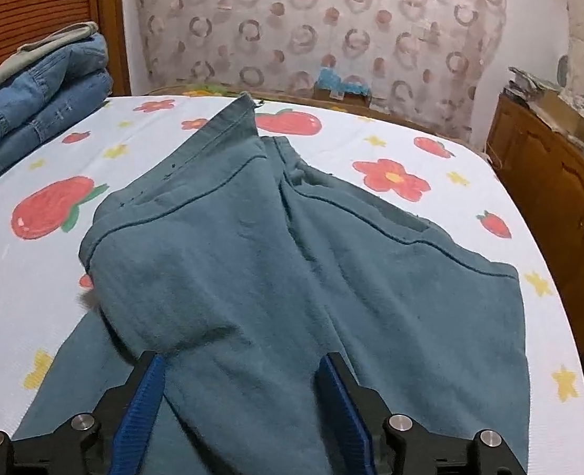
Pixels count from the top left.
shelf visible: no
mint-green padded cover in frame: no
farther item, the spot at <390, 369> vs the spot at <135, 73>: the spot at <135, 73>
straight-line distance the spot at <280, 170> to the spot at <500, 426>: 18 centimetres
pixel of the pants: <297, 297>
